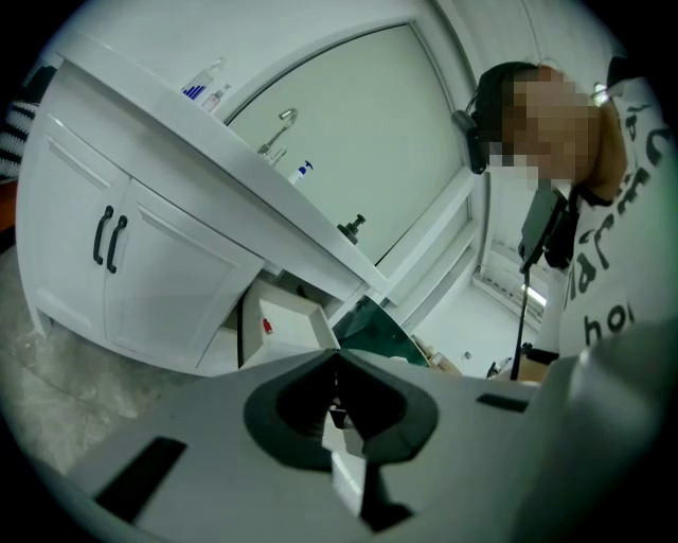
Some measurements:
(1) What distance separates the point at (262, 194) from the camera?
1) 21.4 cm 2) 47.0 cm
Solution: 1) 21.4 cm
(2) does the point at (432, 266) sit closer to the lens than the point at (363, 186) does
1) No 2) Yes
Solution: 1) No
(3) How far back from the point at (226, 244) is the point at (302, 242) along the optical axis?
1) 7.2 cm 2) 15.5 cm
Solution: 1) 7.2 cm
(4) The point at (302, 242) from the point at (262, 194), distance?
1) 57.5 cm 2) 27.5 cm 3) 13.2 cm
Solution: 3) 13.2 cm
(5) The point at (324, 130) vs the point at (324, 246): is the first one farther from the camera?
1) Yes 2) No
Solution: 1) Yes
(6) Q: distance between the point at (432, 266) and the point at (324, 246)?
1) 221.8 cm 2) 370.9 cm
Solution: 1) 221.8 cm
